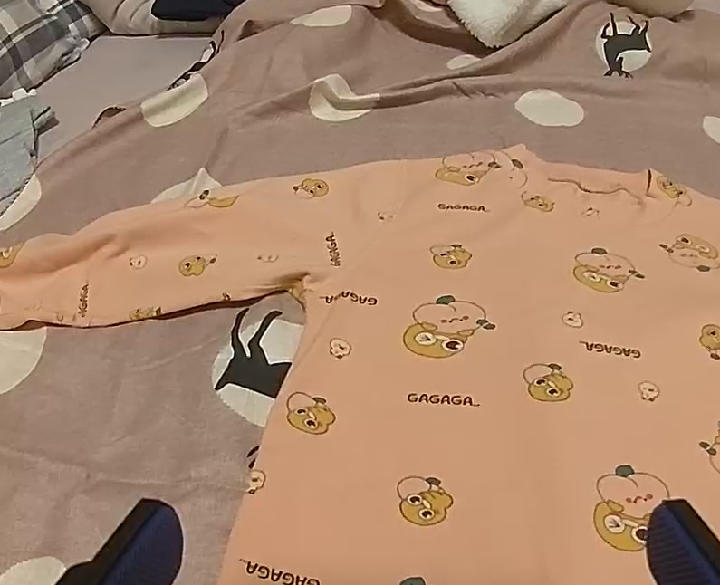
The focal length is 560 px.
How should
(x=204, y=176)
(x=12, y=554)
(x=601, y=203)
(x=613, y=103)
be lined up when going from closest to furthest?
1. (x=12, y=554)
2. (x=601, y=203)
3. (x=204, y=176)
4. (x=613, y=103)

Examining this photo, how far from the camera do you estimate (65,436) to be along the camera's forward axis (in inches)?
10.46

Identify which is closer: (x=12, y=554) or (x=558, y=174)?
(x=12, y=554)

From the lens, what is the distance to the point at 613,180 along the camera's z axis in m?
0.397

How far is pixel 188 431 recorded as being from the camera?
264 mm

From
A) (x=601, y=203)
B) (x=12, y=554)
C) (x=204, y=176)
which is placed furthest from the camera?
(x=204, y=176)

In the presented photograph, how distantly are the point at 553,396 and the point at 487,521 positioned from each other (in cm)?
7.5

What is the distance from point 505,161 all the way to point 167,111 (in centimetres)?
32.8

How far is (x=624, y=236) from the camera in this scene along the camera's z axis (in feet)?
1.141

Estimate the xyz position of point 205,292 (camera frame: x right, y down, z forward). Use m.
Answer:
(-0.093, -0.001, 0.324)

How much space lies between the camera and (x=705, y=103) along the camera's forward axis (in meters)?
0.490

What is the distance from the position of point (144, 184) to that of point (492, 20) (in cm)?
39.1

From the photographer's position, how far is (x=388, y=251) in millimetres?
341

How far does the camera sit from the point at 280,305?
32.0 centimetres

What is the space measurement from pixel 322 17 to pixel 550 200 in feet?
1.135

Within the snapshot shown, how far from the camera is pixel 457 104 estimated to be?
492 millimetres

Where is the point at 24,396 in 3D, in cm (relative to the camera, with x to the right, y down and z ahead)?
(-20.4, 5.6, 28.6)

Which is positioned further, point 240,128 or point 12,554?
point 240,128

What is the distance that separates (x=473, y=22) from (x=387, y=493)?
0.511m

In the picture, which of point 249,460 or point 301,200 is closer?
point 249,460

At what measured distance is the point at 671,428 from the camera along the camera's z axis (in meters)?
0.239

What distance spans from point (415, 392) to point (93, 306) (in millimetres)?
215

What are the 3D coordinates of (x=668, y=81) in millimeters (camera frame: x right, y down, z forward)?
(333, -244, 516)
